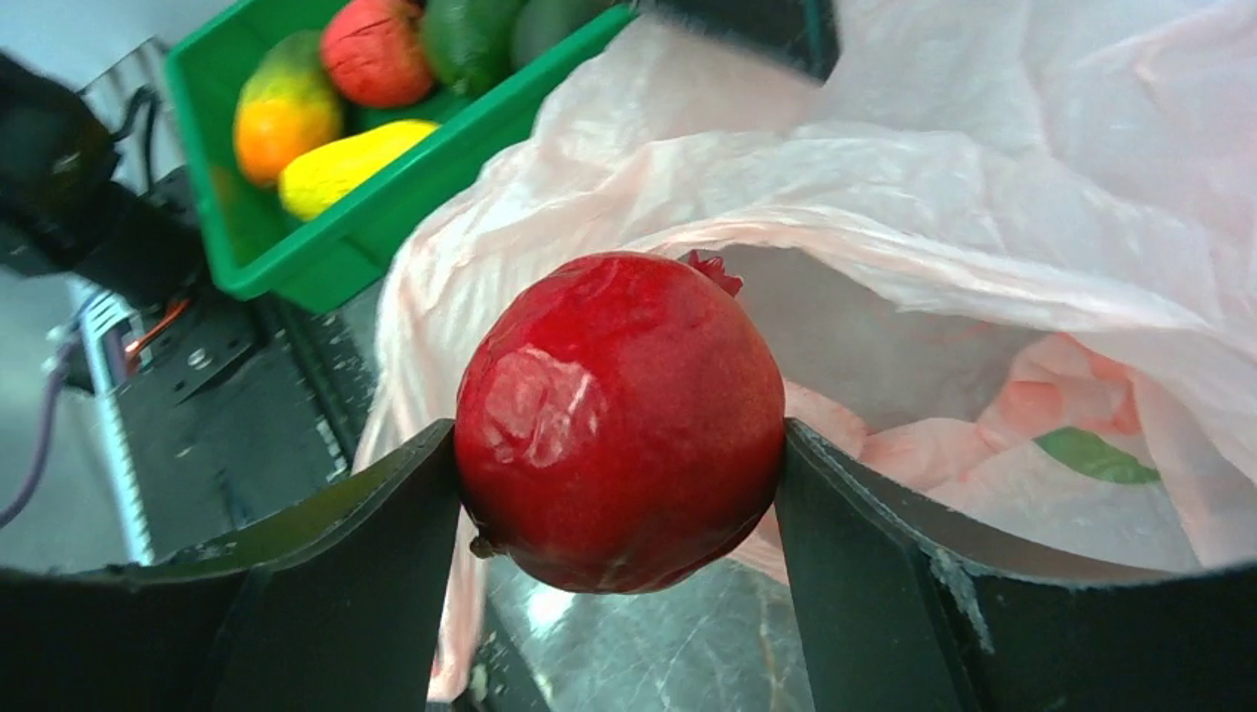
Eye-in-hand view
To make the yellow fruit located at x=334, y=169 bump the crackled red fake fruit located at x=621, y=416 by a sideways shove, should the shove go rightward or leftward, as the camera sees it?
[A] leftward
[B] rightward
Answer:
[B] rightward
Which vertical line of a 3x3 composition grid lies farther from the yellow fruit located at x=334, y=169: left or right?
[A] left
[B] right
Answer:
[B] right
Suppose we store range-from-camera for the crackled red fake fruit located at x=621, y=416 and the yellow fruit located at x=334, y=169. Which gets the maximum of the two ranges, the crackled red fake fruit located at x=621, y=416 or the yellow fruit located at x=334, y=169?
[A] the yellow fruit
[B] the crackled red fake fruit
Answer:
[A] the yellow fruit
